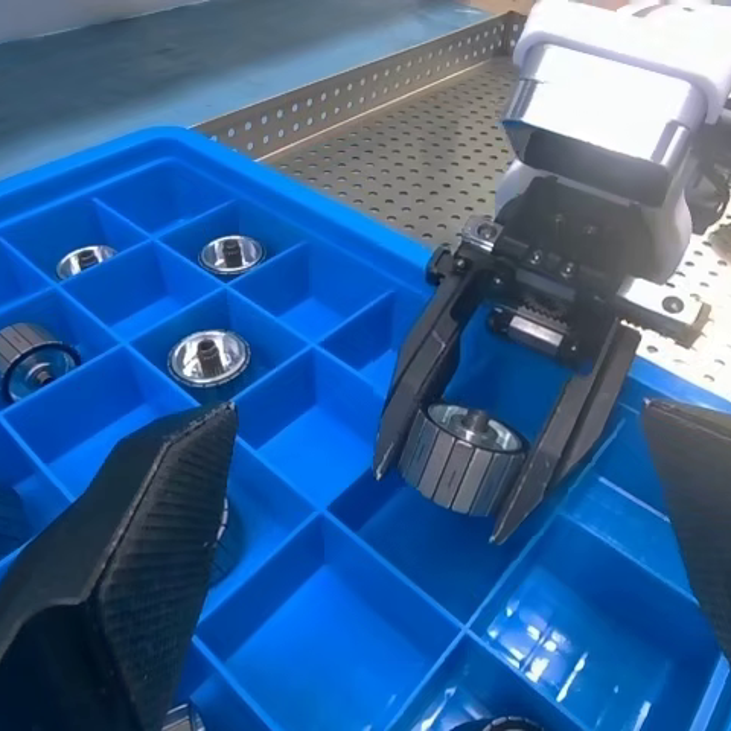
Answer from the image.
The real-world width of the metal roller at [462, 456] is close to 3.3 cm.
